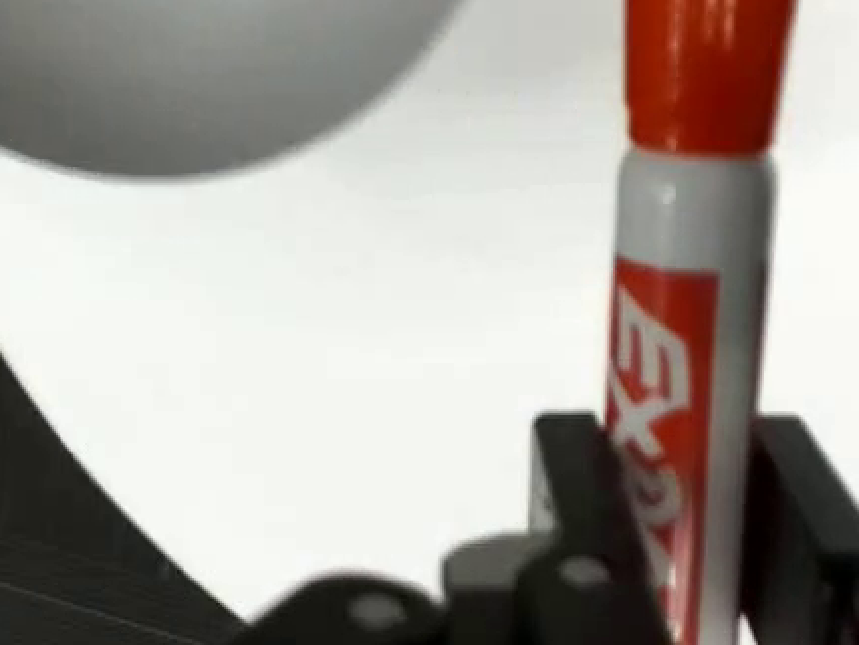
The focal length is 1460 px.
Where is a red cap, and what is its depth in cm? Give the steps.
Location: (711, 30)
Edges: (626, 7), (792, 11)
Apparent size = sqrt((792 - 626)^2 + (11 - 7)^2) = 166 px
True size ≈ 1.6 cm
Depth = focal length * true size / apparent size = 1460 * 1.6 / 166 = 14.1 cm
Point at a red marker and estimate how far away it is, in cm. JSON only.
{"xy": [691, 227], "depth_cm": 14.9}
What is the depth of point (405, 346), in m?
0.434
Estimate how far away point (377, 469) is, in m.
0.462
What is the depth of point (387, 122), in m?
0.393
